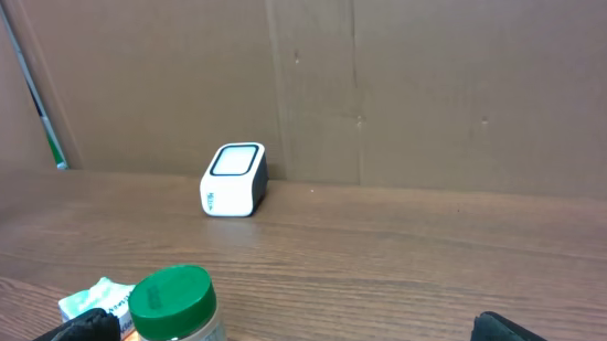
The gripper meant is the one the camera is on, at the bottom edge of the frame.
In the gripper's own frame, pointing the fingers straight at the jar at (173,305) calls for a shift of 97 mm to the left and 114 mm down.
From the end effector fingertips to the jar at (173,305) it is 204 mm.
